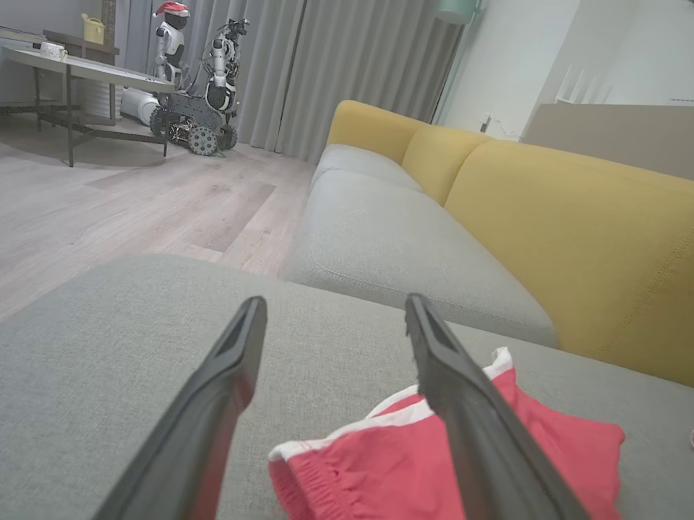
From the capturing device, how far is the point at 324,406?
291 mm

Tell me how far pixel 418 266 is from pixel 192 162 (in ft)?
6.891

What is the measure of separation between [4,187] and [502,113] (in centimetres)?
238.2

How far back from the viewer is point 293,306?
0.429m

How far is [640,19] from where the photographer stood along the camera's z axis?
61.86 inches

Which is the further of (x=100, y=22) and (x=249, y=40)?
(x=249, y=40)

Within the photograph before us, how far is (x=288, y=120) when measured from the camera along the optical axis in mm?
3469

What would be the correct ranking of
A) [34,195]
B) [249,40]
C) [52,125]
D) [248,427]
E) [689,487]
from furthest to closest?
[249,40]
[52,125]
[34,195]
[689,487]
[248,427]

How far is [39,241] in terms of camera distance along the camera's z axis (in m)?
1.027

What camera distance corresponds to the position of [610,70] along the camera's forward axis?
5.494 ft

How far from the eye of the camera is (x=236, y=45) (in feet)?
8.449

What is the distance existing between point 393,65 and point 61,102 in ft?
8.631

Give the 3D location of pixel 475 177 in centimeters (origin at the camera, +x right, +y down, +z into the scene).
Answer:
(50.8, -32.8, 143.8)

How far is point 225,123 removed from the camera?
2.852 metres

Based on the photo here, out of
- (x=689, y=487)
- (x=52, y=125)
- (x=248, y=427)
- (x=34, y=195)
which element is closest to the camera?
(x=248, y=427)

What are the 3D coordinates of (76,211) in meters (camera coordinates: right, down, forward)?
(-0.998, -0.182, 1.258)

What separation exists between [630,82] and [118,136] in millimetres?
2587

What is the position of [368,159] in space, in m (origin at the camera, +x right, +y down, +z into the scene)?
(0.129, -0.614, 2.198)

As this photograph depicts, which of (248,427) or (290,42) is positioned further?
(290,42)

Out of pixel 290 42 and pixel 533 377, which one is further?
pixel 290 42

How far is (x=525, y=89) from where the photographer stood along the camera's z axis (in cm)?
187.3

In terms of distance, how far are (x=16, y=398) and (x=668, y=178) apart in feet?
3.447

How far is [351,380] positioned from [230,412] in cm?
26.9
